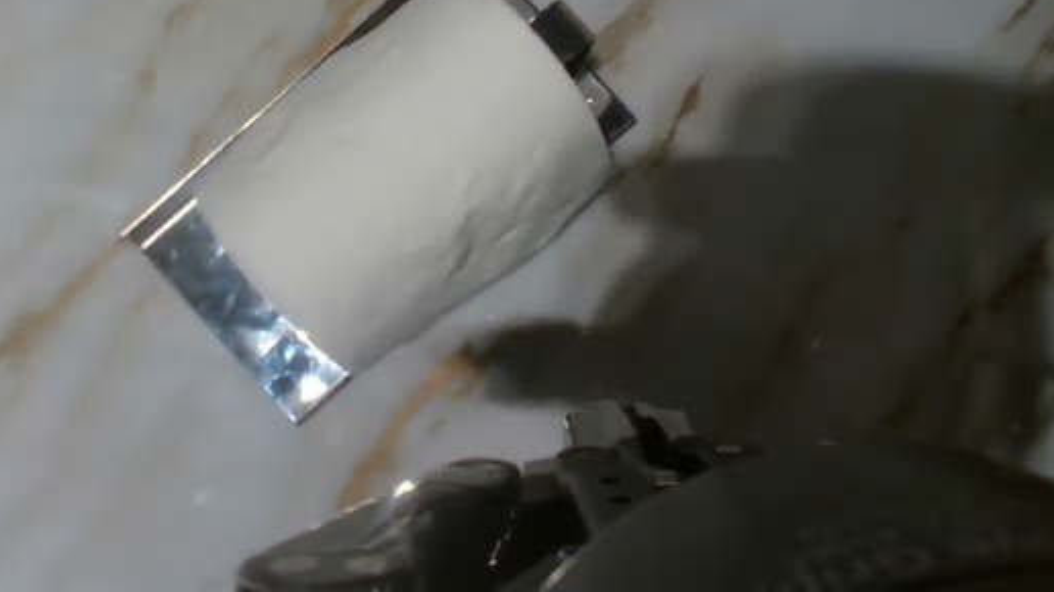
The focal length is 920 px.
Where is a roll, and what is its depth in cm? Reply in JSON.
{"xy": [421, 164], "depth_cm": 26.0}
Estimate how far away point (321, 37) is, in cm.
37.3
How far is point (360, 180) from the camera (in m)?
0.262
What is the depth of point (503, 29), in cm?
26.6
